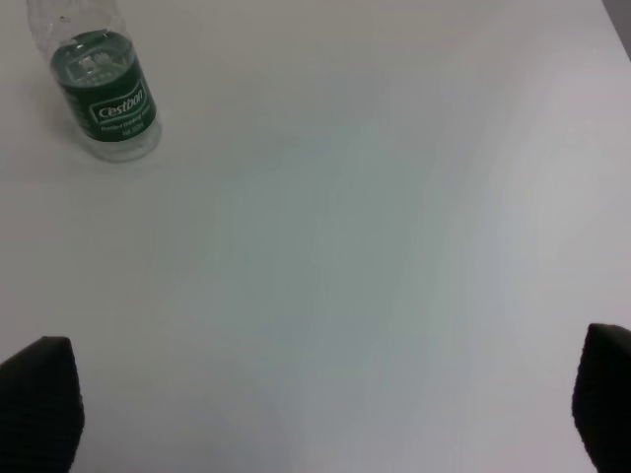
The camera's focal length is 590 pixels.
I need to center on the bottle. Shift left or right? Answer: left
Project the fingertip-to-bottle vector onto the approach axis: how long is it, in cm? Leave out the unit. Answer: 27.8
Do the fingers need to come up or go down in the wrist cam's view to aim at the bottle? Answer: up
